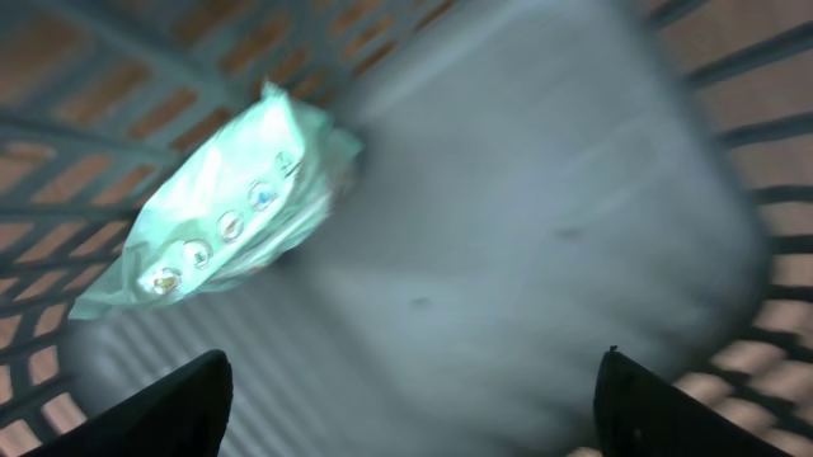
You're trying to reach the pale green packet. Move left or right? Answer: Left, as far as I can tell.
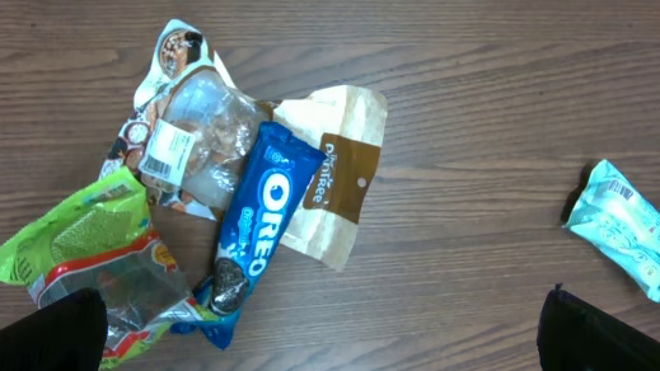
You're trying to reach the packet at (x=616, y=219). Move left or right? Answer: Right, as far as I can tell.
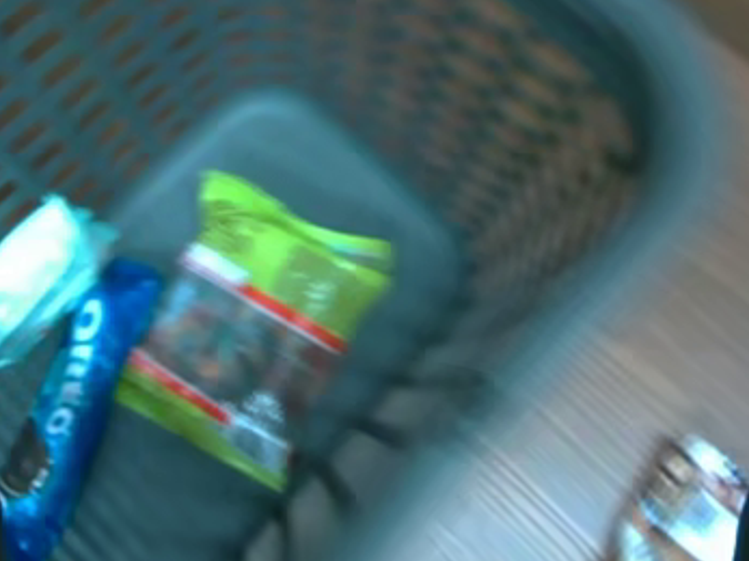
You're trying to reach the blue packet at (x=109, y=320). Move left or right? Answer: Left, as far as I can tell.
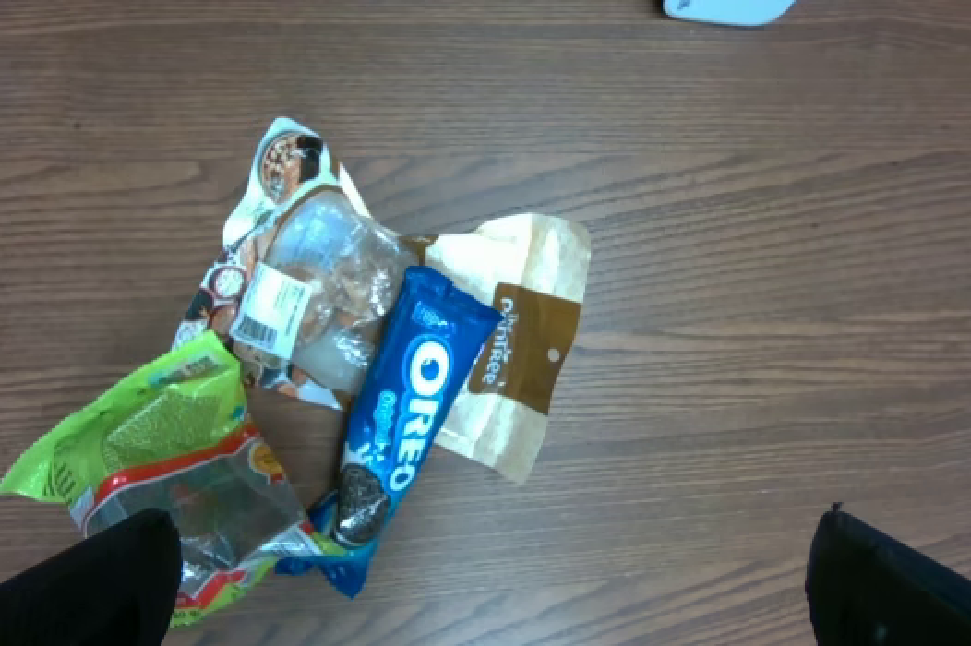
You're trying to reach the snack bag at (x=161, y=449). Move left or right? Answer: Left, as far as I can tell.
